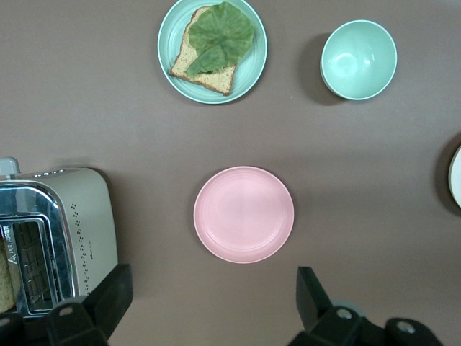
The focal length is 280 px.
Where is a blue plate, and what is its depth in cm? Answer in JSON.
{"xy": [250, 68], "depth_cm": 52.7}
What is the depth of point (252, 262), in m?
0.59
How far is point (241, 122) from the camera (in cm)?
55.1
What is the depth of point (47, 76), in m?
0.53
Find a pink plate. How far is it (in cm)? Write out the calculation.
Pixel: (243, 210)
Edge pixels: (194, 215), (293, 215)
Span in pixels = 293 - 194 = 99 px
True span ≈ 20.1 cm
Distance = focal length · true span / span in pixels = 280 · 20.1 / 99 = 56.8 cm
